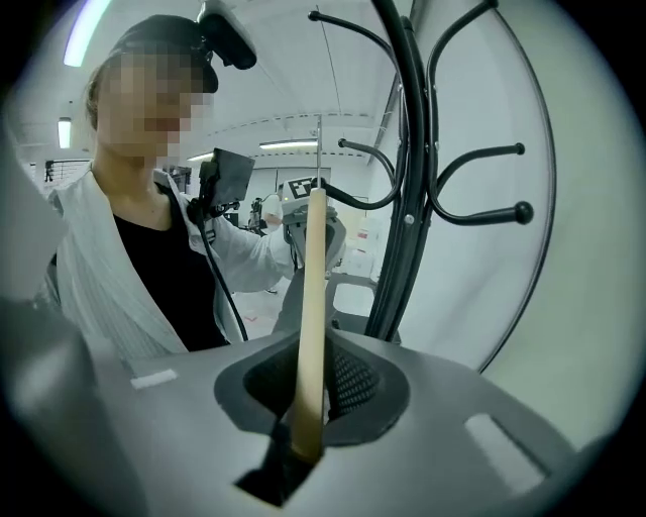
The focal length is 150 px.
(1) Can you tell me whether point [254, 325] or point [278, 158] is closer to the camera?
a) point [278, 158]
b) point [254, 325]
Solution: b)
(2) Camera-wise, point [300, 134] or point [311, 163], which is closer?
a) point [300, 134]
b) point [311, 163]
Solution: a)
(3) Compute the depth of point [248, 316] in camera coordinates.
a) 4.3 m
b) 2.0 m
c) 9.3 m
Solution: b)
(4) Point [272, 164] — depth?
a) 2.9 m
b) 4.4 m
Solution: b)
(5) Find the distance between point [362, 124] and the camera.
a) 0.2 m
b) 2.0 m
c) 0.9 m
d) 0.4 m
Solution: b)
